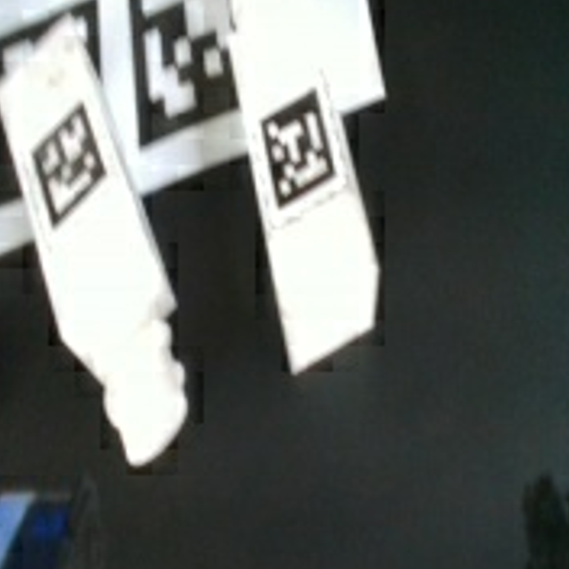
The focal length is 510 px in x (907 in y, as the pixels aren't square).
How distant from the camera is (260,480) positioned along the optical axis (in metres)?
0.17

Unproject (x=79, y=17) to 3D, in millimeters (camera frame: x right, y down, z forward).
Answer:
(-88, -65, 219)

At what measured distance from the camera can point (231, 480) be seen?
0.568ft

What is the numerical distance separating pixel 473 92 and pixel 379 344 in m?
0.07

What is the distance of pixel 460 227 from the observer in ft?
0.60

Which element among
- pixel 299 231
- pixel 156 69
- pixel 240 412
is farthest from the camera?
pixel 156 69

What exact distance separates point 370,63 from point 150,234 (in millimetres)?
92

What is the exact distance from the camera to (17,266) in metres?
0.20

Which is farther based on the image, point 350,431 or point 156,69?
point 156,69

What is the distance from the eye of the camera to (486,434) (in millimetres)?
168

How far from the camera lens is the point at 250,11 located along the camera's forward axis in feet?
0.60

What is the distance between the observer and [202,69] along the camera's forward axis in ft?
0.68

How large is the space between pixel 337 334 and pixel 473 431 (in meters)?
0.05

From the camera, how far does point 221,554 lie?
16.8cm

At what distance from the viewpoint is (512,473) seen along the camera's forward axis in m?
0.17

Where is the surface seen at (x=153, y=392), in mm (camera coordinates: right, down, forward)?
(-41, 19, 159)

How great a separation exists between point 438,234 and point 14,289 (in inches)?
6.28

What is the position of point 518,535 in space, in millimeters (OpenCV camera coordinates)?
(73, 44, 160)

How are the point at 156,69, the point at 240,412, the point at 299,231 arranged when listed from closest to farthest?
the point at 299,231 → the point at 240,412 → the point at 156,69

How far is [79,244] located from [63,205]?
0.035 feet

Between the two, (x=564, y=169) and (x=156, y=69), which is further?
(x=156, y=69)

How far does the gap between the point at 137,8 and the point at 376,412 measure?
0.453 feet
